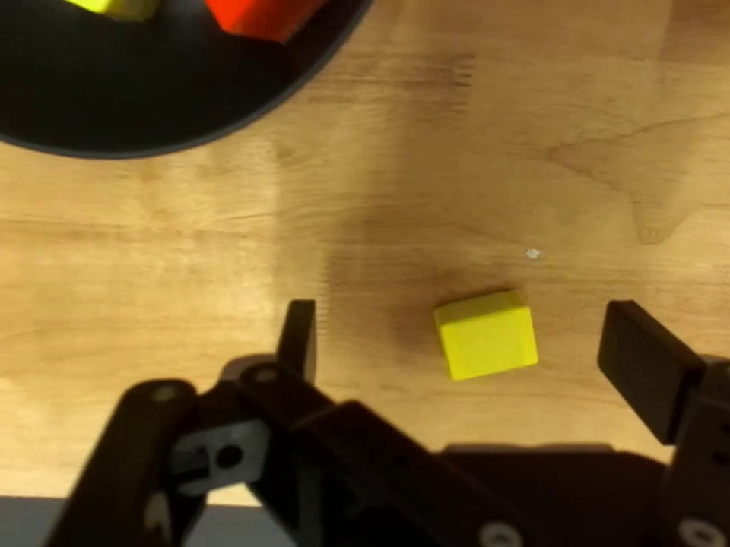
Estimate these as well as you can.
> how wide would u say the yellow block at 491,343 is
roughly 3.8 cm
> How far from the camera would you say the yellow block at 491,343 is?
roughly 23.3 cm
